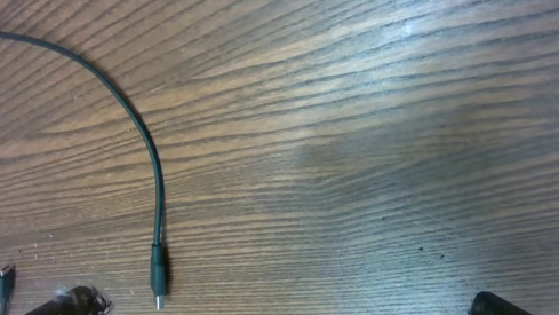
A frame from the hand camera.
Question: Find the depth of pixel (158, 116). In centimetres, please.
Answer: About 24 centimetres from the camera.

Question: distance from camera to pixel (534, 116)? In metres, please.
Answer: Pixel (534, 116) sits about 0.16 metres away.

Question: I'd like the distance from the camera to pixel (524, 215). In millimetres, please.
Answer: It's roughly 172 millimetres from the lens.

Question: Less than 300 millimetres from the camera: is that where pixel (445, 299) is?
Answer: yes

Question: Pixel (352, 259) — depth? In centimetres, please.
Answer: It's roughly 21 centimetres from the lens.

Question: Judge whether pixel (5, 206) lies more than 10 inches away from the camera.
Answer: yes

